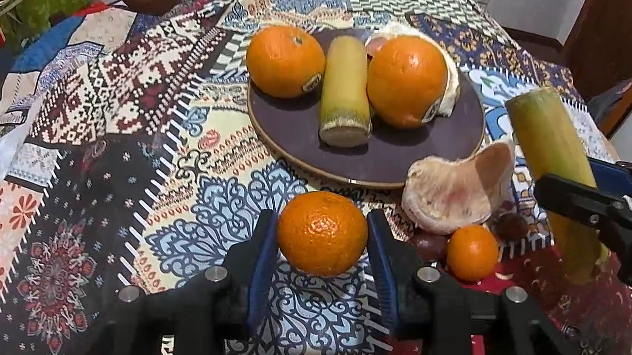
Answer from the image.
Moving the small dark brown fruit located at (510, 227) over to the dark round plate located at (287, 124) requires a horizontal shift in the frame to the left.
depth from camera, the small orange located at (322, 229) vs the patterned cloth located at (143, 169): closer
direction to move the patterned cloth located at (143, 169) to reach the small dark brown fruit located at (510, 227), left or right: right
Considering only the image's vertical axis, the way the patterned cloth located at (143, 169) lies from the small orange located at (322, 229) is up.
